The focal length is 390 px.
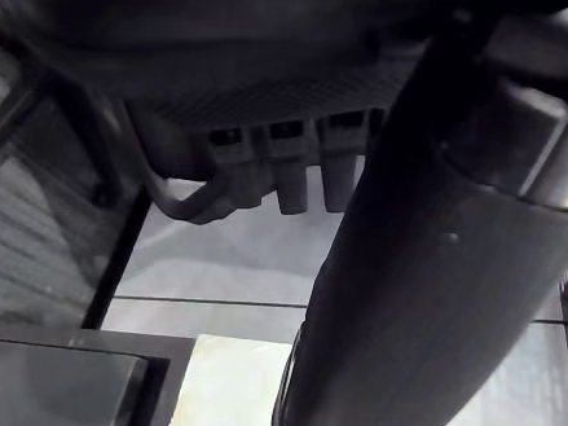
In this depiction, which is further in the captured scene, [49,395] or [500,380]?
[500,380]

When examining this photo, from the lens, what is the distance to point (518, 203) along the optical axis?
0.05 metres

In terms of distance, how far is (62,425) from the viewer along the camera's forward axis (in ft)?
0.85

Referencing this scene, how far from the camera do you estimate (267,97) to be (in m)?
0.07

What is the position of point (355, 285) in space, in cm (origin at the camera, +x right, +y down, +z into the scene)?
(1.1, 1.2, 6.2)

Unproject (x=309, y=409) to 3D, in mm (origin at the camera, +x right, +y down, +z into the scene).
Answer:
(5, 39, 76)

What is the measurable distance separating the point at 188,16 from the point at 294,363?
0.222 ft

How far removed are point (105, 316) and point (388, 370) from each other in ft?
3.39

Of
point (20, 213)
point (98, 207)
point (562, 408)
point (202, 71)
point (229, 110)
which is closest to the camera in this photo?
point (202, 71)

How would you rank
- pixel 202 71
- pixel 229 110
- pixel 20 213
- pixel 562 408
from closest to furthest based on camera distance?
pixel 202 71 < pixel 229 110 < pixel 562 408 < pixel 20 213

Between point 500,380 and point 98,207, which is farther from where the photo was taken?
point 98,207

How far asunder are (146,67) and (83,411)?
0.28 meters

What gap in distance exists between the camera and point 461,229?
5.0 cm

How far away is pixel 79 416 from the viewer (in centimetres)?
26.1

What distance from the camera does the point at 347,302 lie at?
64 mm

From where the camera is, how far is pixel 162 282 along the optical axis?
962 millimetres

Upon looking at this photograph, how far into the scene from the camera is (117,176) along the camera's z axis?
1.09m

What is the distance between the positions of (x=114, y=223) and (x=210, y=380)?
0.91 metres

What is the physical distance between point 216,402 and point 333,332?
20.5 cm

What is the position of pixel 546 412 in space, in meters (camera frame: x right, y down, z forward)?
(0.394, 0.299, 0.545)

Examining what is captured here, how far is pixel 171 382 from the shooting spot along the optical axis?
27.0 cm

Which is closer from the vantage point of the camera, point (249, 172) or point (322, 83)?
point (322, 83)

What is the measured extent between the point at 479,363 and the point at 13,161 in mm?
970
